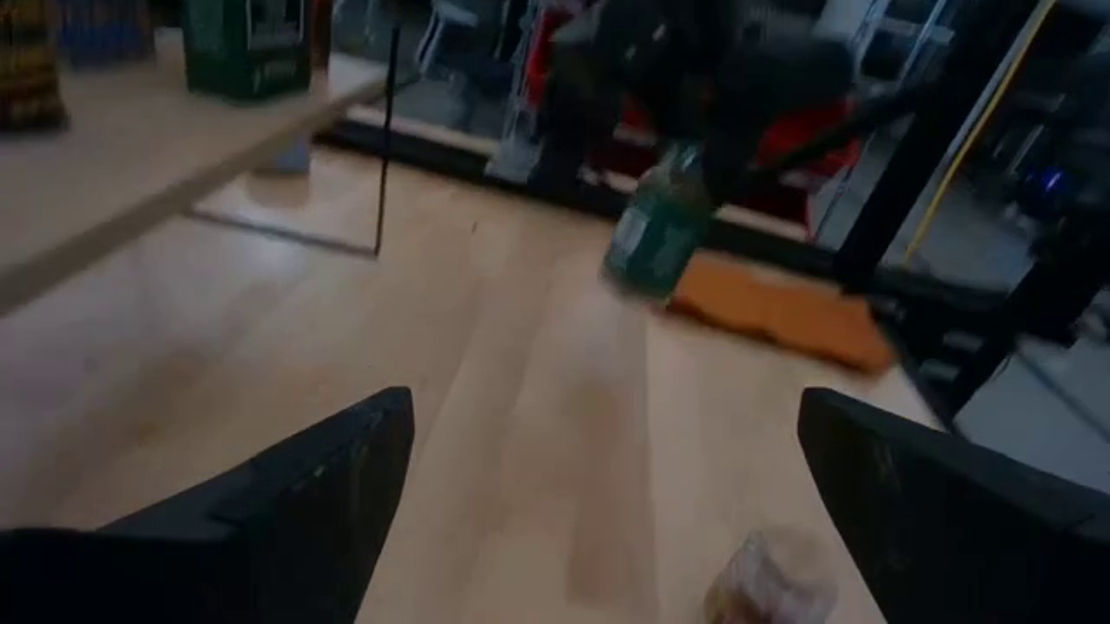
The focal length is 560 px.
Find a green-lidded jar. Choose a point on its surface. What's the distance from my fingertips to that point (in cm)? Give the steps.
Where the fingertips would meet: at (610, 416), depth ~ 11.0 cm
Green-lidded jar: at (668, 214), depth ~ 35.1 cm
Ahead = object depth - fingertip depth = 35.1 - 11.0 = 24.1 cm
Right of the fingertips ~ 5.8 cm
Down from the fingertips ~ -8.4 cm
Distance = sqrt(ahead**2 + right**2 + down**2) = sqrt(24.1**2 + 5.8**2 + (-8.4)**2) = 26.2 cm
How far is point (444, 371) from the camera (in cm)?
37.0
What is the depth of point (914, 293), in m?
0.663
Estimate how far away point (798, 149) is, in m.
0.636
